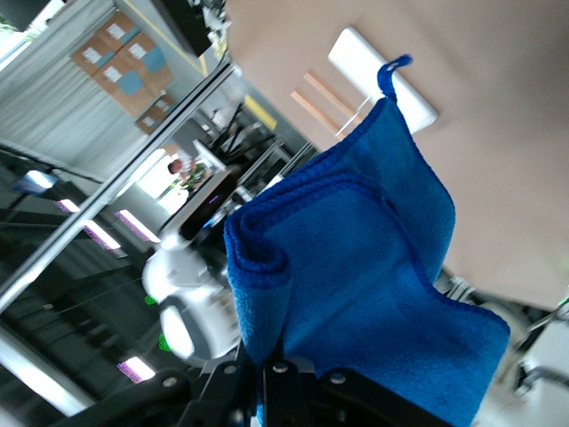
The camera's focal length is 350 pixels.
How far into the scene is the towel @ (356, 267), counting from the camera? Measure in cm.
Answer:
16.6
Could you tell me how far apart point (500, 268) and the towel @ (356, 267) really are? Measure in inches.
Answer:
37.1
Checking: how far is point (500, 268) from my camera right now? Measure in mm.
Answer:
925
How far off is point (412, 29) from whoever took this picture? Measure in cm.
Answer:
53.0
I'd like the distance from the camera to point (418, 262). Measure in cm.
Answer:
17.7
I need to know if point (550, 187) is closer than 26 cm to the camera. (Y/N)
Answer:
N
